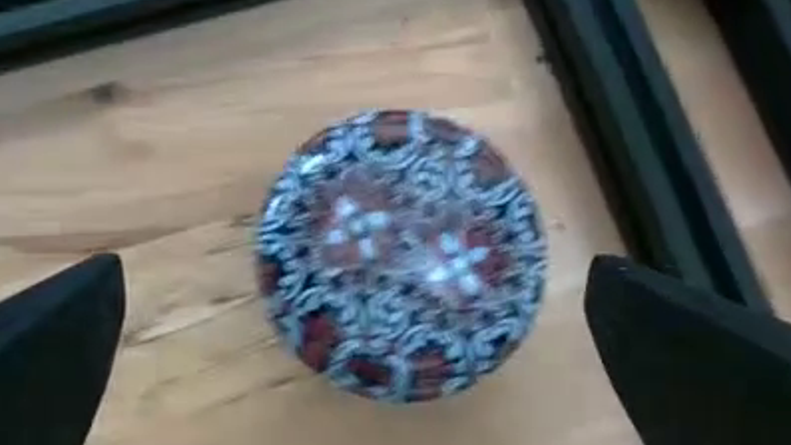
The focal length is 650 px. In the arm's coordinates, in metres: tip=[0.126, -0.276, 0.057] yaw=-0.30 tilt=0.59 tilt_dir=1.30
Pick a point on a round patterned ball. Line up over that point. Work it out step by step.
Round patterned ball: at (399, 254)
Spot straight below the gripper: (366, 296)
Error right in the picture: about 0.008 m
Error up in the picture: about 0.009 m
Picture right, in the arm's axes = (cos(yaw), sin(yaw)) = (cos(-0.30), sin(-0.30)) = (0.955, -0.296)
Picture up, in the arm's axes = (-sin(yaw), cos(yaw)) = (0.296, 0.955)
Move = error right * picture right + error up * picture up = 0.008 * (0.955, -0.296) + 0.009 * (0.296, 0.955) = (0.010, 0.006) m
Target = tip + move = (0.126, -0.276) + (0.010, 0.006) = (0.136, -0.270) m
Distance to move = sqrt(0.010^2 + 0.006^2) = 0.012 m
Lined up before moving (within 0.02 m)? 0.012 < 0.02, so yes
